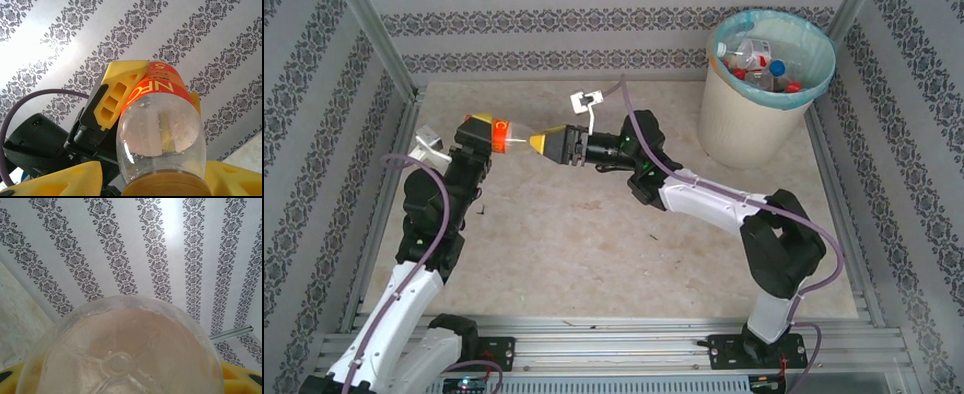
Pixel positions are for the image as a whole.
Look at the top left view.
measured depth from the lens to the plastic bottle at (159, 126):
96 millimetres
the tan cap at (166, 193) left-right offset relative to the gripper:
right: 4 millimetres
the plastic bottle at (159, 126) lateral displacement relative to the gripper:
right: 3 millimetres
